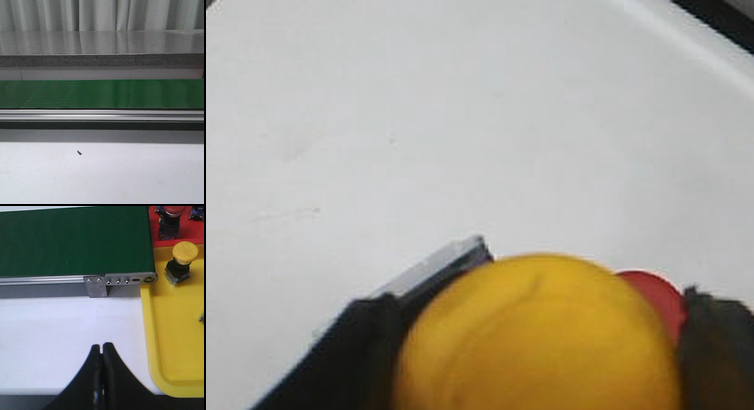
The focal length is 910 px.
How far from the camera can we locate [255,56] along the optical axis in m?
0.389

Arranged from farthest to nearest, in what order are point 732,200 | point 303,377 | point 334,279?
point 732,200 > point 334,279 > point 303,377

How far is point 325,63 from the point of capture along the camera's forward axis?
0.391 metres

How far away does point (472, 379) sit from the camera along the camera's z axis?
10.3cm

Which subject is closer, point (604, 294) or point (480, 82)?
point (604, 294)

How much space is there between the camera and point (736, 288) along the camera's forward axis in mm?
383

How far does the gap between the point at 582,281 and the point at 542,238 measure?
0.269 meters

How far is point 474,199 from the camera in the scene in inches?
15.04

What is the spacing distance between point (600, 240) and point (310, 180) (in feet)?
0.400

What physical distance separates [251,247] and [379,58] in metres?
0.096

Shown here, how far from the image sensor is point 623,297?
0.367 ft

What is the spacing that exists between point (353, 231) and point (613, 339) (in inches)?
10.83

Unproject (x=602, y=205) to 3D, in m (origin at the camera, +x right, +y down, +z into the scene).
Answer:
(0.052, 0.000, 0.387)

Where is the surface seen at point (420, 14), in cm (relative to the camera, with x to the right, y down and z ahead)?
(-2.6, -8.4, 40.2)

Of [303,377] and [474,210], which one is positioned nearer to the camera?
[303,377]

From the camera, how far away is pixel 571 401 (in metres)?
0.103

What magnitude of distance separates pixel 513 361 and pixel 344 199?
0.279m

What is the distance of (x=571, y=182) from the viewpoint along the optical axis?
389 millimetres

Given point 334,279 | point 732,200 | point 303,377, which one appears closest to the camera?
point 303,377

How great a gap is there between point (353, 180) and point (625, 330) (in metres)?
0.281

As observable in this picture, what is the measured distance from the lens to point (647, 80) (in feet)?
1.325

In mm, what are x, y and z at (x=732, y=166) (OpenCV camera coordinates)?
(111, -17, 397)
